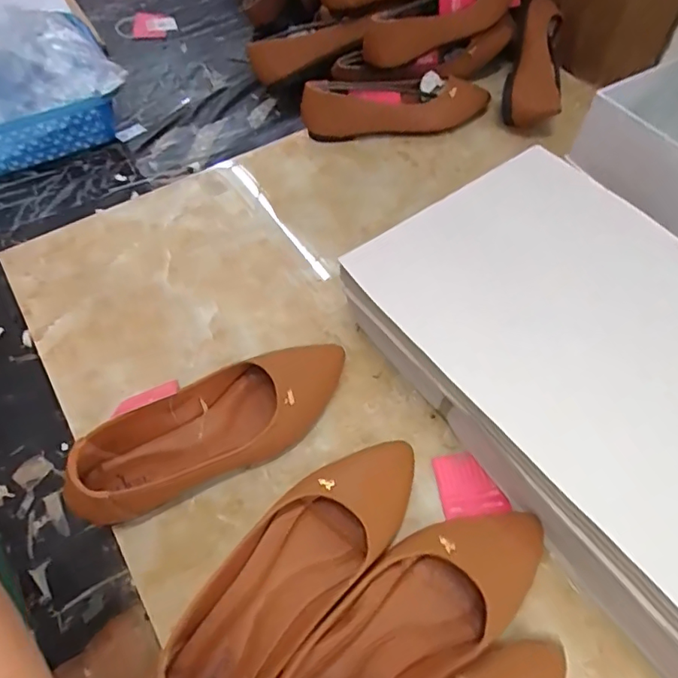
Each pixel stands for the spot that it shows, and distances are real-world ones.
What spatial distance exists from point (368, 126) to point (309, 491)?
1.589ft

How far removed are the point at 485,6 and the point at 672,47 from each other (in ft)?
0.77

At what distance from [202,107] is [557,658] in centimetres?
76.4

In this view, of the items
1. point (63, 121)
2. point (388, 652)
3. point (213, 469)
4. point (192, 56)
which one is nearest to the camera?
point (388, 652)

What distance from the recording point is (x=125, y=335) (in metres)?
0.52

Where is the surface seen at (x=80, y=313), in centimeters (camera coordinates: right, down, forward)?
(-26.2, -2.6, 52.5)

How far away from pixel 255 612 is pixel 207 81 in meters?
0.73

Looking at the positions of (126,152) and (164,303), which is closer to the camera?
(164,303)

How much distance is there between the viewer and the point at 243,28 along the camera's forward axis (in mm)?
869

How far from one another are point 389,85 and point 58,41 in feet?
1.35

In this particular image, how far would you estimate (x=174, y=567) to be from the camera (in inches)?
15.91

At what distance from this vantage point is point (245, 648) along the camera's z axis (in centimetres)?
35.8

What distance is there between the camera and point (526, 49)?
705 millimetres

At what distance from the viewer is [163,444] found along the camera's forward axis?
1.461ft

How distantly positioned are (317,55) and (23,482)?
636 mm

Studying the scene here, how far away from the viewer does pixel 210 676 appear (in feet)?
1.15

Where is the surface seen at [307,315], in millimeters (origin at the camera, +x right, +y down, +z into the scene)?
(-32, -24, 529)

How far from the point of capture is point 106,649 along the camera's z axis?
37.6 cm

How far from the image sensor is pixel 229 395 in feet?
1.54

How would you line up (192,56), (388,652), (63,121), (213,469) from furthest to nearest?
(192,56) > (63,121) > (213,469) > (388,652)

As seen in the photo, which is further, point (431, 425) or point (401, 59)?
point (401, 59)

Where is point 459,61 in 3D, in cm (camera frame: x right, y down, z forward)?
(16.5, -38.1, 71.1)

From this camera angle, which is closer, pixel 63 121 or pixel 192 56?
pixel 63 121
